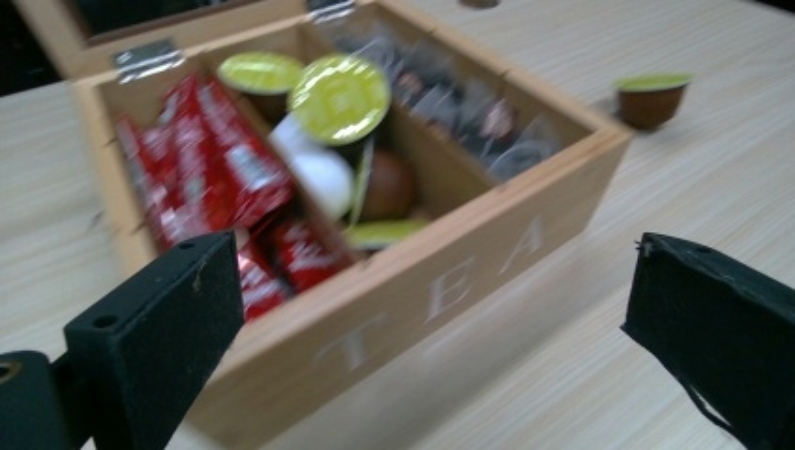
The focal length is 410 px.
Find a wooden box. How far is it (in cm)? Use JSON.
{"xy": [308, 351], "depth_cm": 15.0}
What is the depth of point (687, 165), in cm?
29.7
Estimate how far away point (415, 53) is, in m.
0.278
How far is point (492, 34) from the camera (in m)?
0.437
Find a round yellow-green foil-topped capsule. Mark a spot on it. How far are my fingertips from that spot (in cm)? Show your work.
Where the fingertips would meet: at (432, 252), depth ≈ 11.4 cm
Round yellow-green foil-topped capsule: at (338, 102), depth ≈ 22.2 cm
Ahead = object depth - fingertip depth = 22.2 - 11.4 = 10.8 cm
Right of the fingertips ≈ -4.2 cm
Down from the fingertips ≈ -7.5 cm
Distance = √(ahead² + right² + down²) = √(10.8² + (-4.2)² + (-7.5)²) = 13.8 cm
